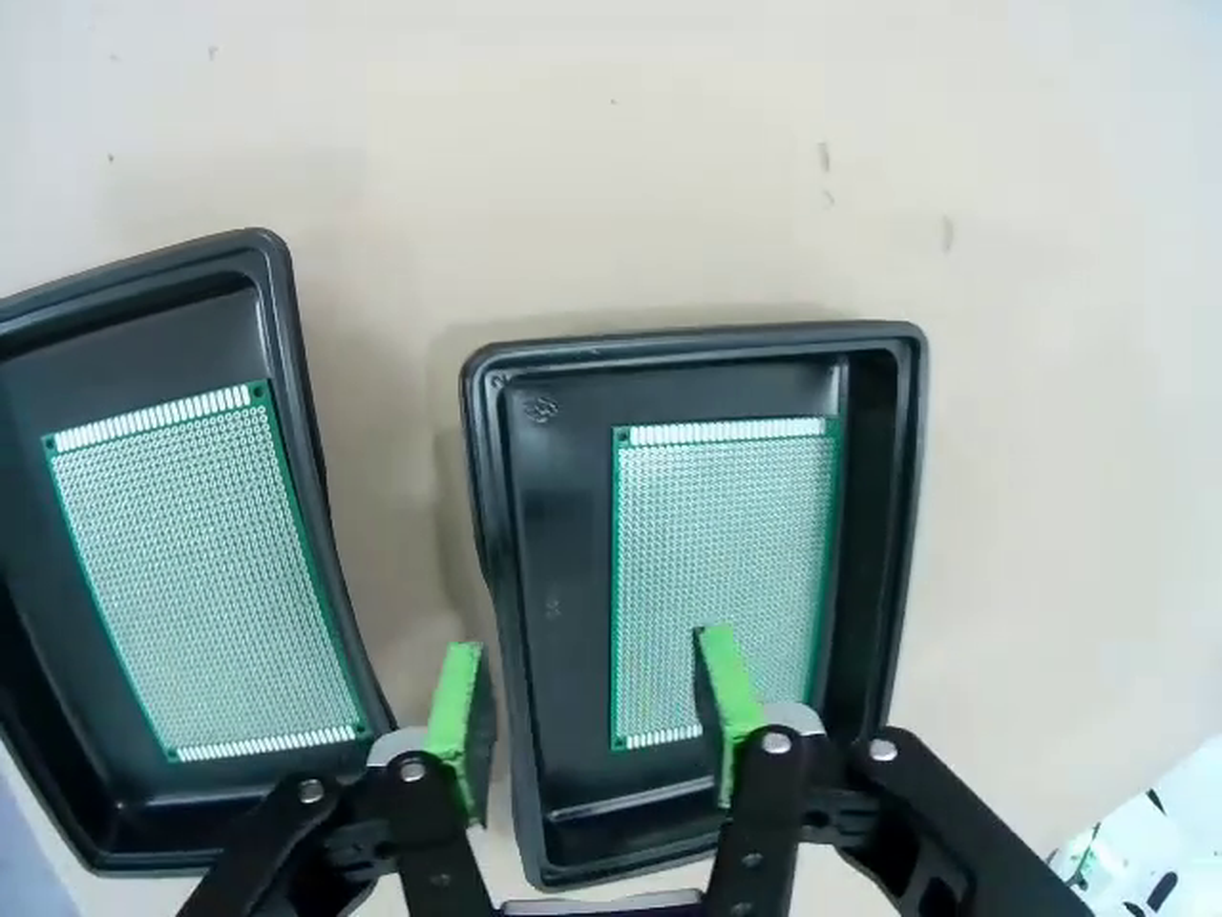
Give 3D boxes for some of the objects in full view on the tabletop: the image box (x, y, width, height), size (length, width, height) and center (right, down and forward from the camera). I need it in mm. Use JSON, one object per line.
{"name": "black plastic tray", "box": [462, 323, 464, 567], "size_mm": [187, 137, 31], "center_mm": [30, 53, 215]}

